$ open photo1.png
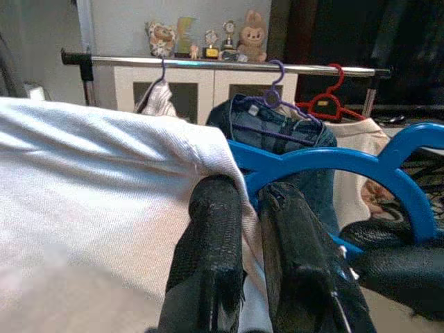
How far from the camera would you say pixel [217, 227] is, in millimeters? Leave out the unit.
68
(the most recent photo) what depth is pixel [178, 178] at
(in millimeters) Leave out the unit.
99
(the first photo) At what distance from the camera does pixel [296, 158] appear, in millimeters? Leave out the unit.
102
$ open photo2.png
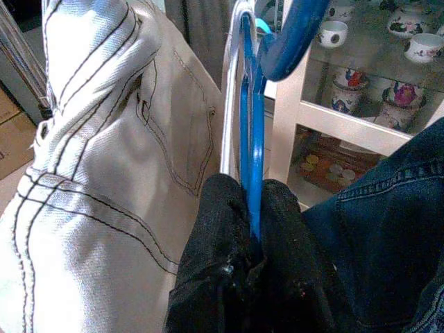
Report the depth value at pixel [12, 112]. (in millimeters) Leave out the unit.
1049
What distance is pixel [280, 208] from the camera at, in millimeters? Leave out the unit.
74
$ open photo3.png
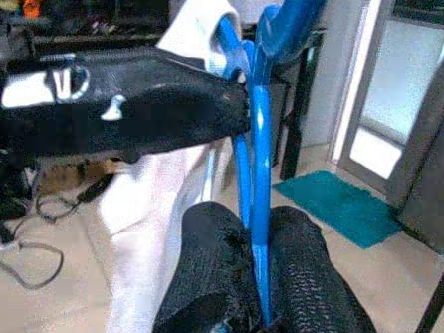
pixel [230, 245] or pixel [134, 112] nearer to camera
pixel [230, 245]
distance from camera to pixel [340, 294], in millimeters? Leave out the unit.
67
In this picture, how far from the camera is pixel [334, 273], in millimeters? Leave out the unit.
72
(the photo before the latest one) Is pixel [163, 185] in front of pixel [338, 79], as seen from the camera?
yes
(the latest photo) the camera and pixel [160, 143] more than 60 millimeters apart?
yes
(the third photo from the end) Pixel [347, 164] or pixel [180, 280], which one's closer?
pixel [180, 280]
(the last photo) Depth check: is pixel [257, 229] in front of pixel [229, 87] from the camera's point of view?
yes
